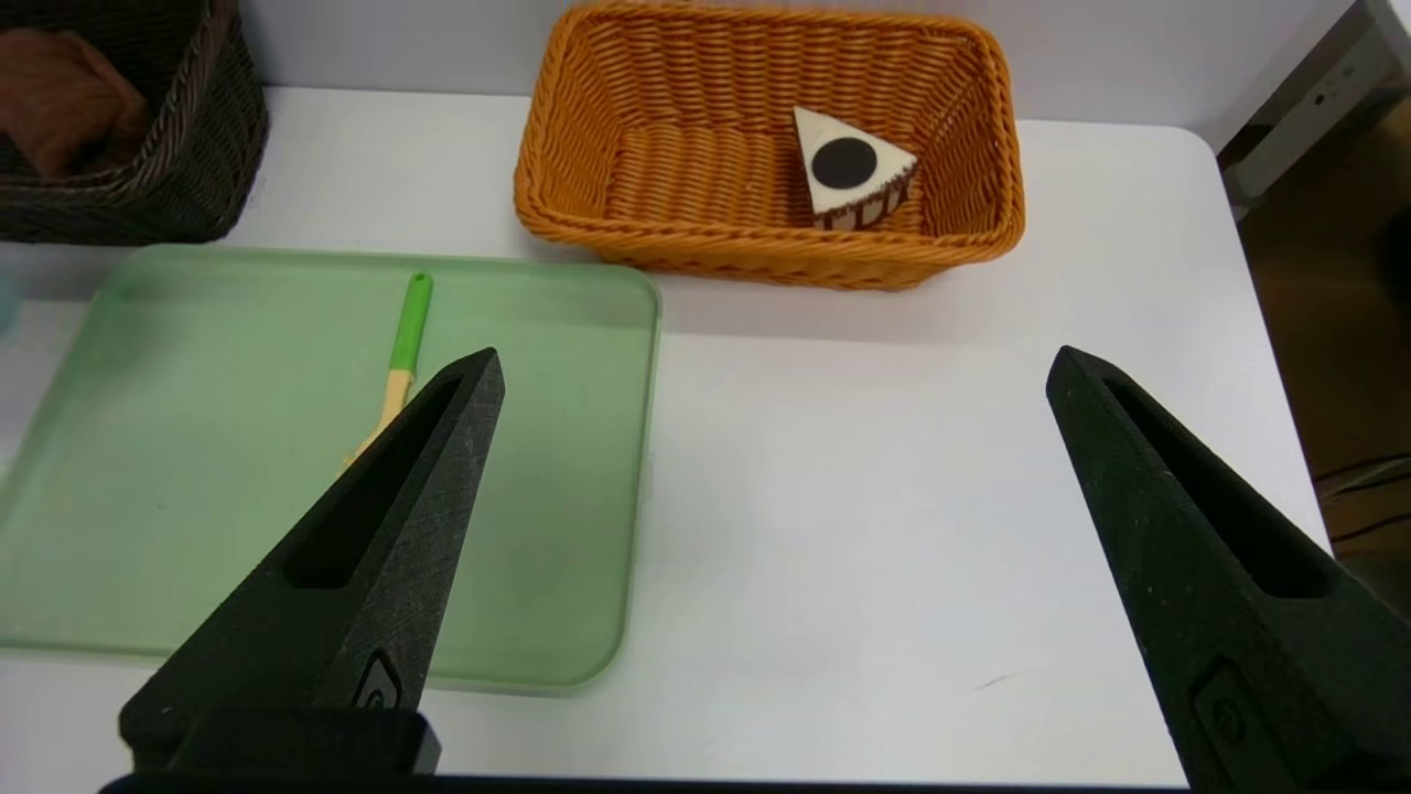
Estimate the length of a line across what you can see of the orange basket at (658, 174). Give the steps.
Real span ~ 29.8 cm
Opposite edges: (525, 132), (1019, 159)
Apparent span = sqrt((1019 - 525)**2 + (159 - 132)**2) = 495 px
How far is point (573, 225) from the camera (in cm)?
40.7
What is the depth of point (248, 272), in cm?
49.5
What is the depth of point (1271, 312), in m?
1.37
